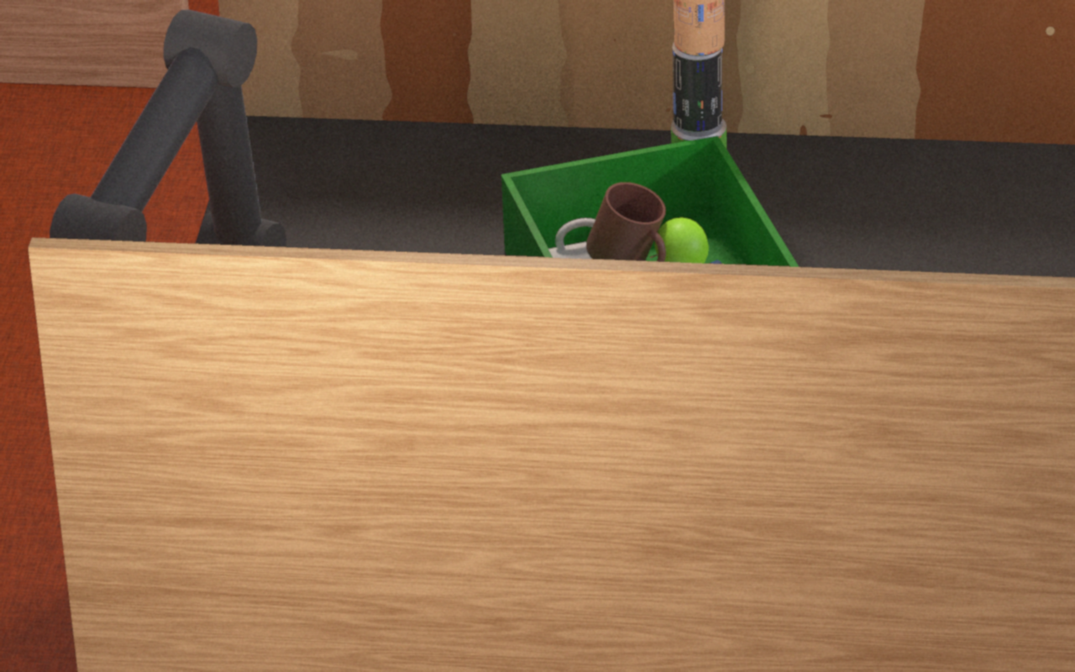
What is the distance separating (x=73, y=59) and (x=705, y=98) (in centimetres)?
204.4

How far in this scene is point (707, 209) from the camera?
5689 millimetres

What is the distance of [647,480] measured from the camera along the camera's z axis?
4836 mm

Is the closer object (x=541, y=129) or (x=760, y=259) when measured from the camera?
(x=760, y=259)

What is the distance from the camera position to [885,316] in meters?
4.67

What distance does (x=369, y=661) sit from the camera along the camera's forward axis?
5037 mm

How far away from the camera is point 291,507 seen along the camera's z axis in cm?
491.6

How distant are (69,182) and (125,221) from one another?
226.0 cm

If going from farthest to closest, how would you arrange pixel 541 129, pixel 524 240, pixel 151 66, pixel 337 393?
1. pixel 151 66
2. pixel 541 129
3. pixel 524 240
4. pixel 337 393

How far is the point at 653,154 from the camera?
5614 mm

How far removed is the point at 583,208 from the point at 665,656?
0.85 m

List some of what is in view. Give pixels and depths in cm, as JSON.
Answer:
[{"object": "mug", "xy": [627, 224], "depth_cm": 539.6}]

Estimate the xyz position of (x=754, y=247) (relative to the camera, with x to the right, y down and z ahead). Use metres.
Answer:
(0.283, -0.116, 5.528)

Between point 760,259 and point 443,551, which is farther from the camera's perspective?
point 760,259

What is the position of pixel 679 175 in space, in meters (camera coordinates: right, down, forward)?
(0.190, -0.214, 5.644)

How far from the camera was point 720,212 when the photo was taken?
18.577 feet

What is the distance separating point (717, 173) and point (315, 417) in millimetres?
991

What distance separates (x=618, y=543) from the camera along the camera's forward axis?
4893mm
